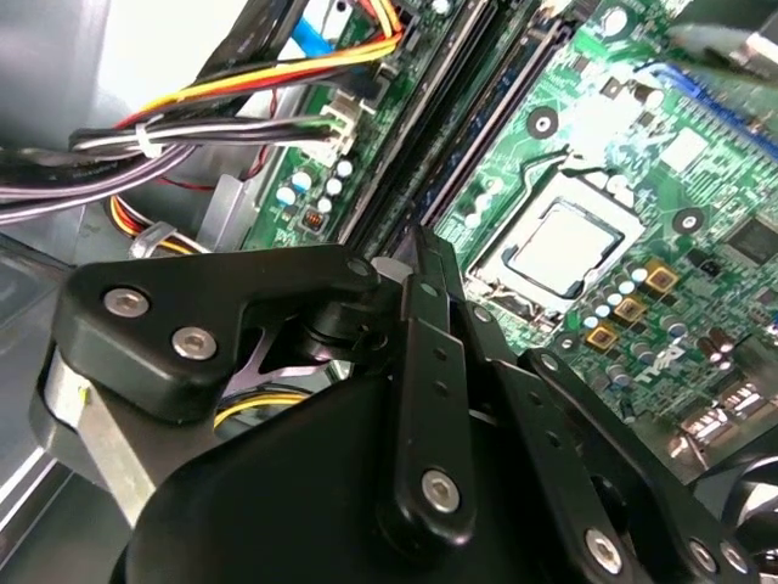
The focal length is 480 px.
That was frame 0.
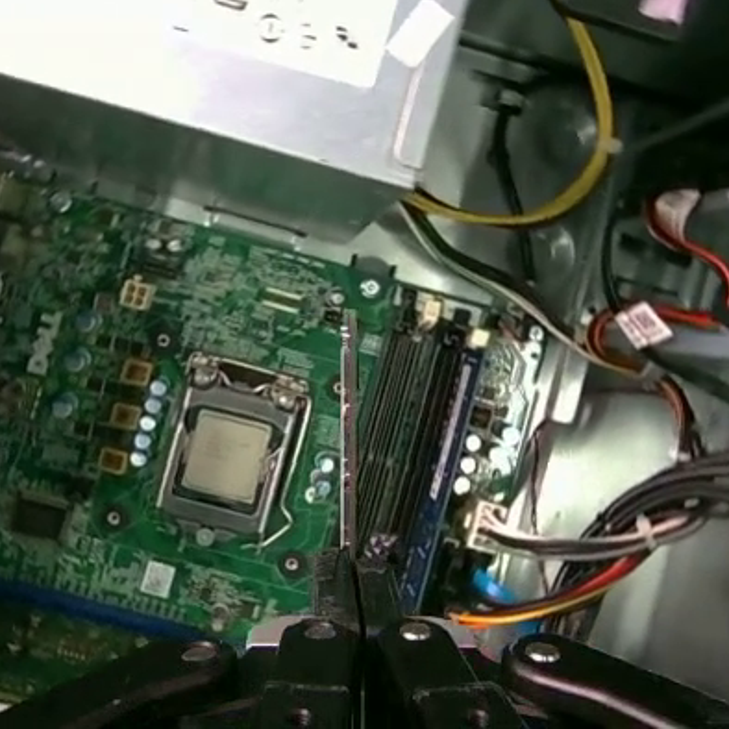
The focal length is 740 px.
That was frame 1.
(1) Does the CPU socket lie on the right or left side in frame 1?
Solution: Left.
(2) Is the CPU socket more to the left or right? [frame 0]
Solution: Right.
